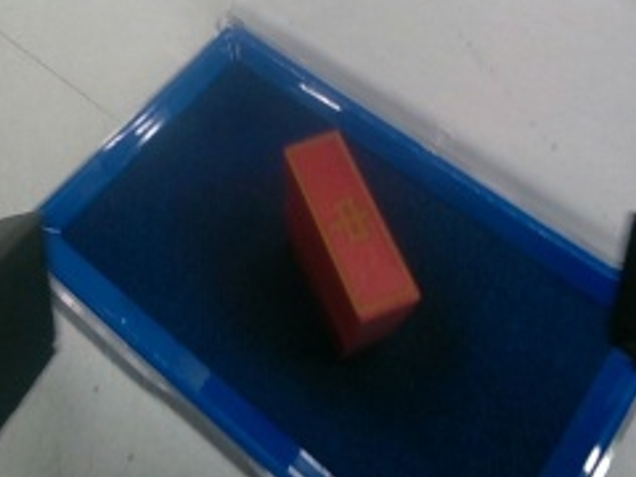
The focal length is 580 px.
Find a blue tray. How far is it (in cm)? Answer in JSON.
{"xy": [454, 425], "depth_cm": 12.0}
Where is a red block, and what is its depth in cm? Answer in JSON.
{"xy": [351, 258], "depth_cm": 9.3}
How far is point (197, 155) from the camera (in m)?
0.15
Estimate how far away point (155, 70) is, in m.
0.18
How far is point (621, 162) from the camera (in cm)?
16.0
